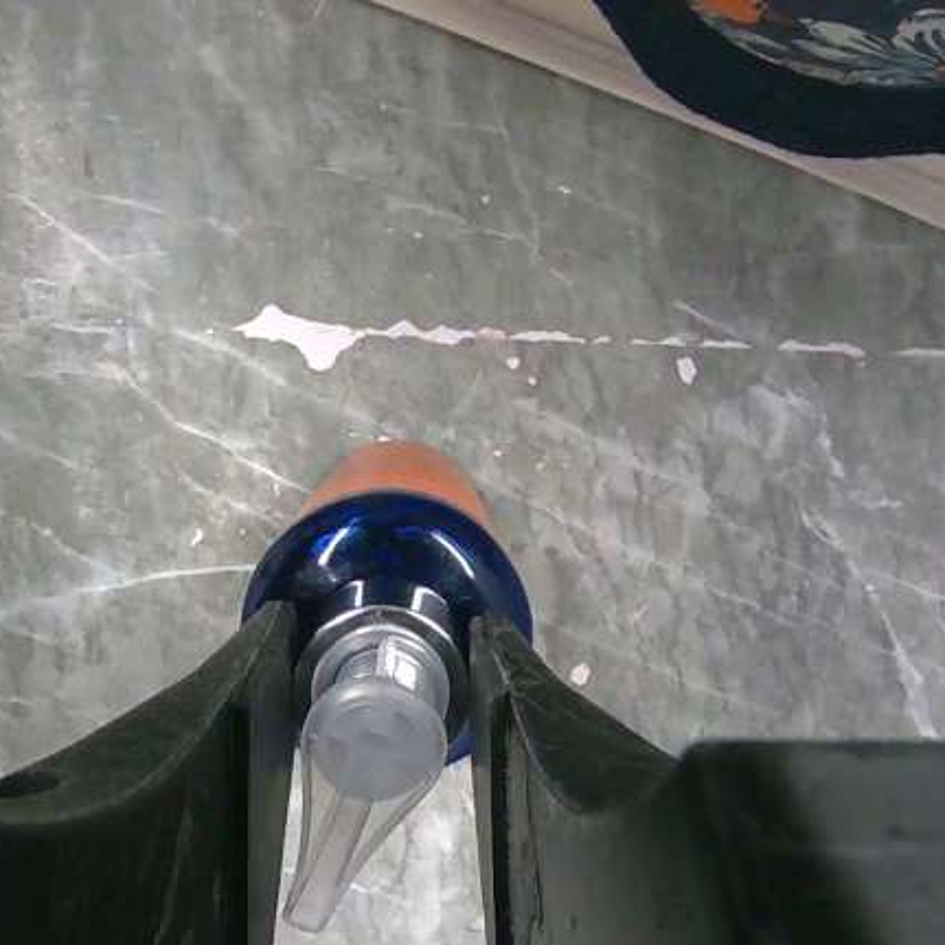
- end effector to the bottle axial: 0.7 centimeters.
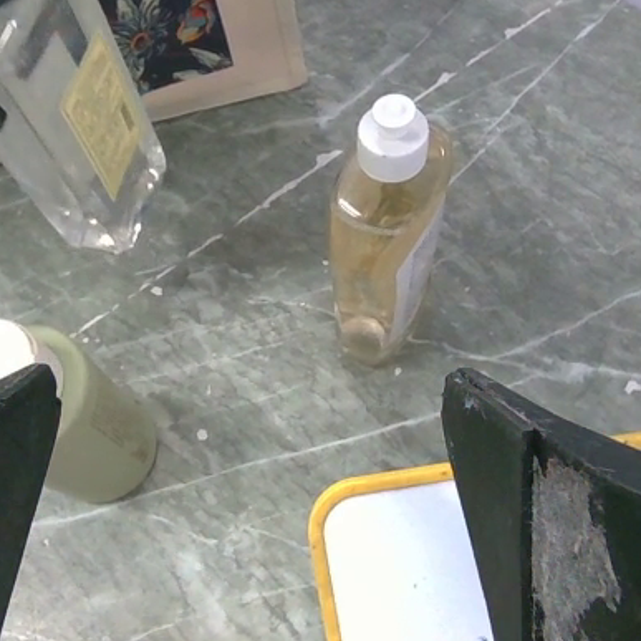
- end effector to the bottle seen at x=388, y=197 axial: 13.8 centimeters.
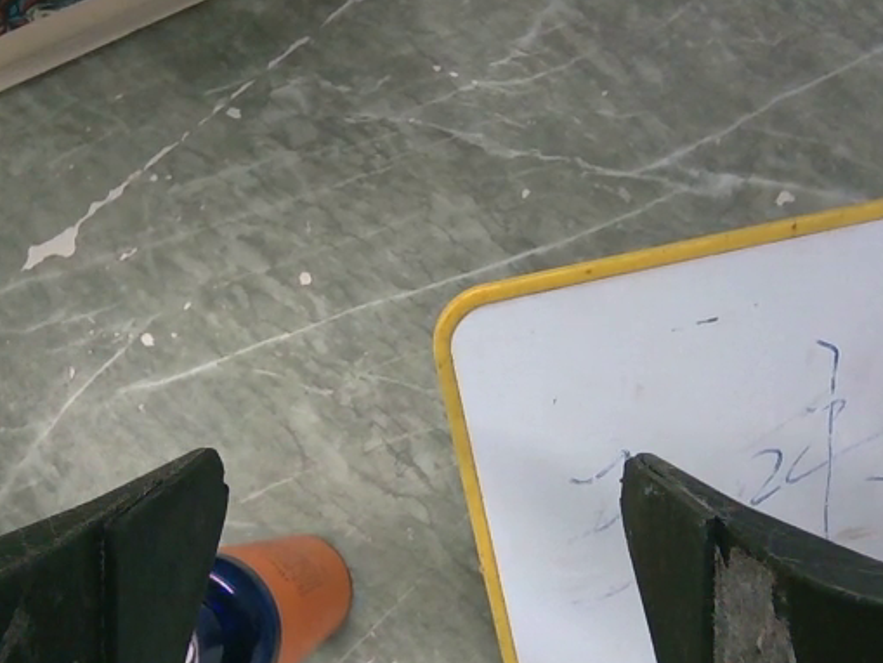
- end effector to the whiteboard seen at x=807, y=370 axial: 7.8 centimeters.
